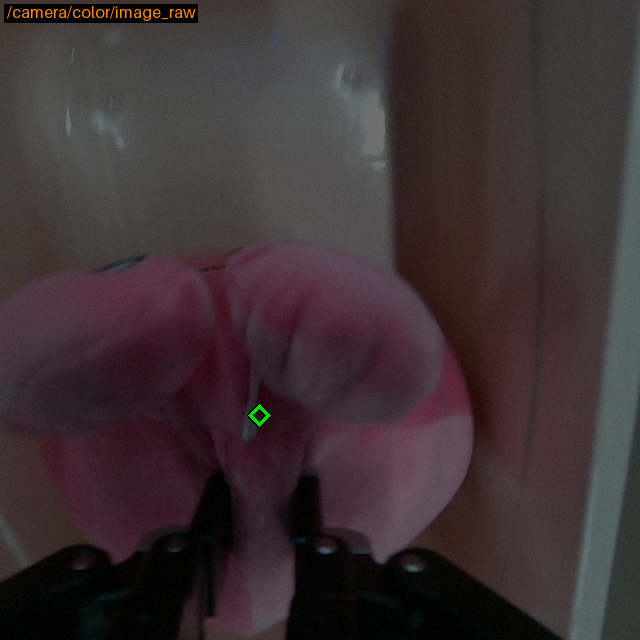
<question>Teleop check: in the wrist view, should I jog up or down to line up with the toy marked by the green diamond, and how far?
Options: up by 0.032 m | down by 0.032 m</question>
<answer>up by 0.032 m</answer>
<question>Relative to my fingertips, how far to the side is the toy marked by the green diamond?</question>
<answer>Left by 0.002 m.</answer>
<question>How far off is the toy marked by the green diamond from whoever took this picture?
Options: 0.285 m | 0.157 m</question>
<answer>0.157 m</answer>
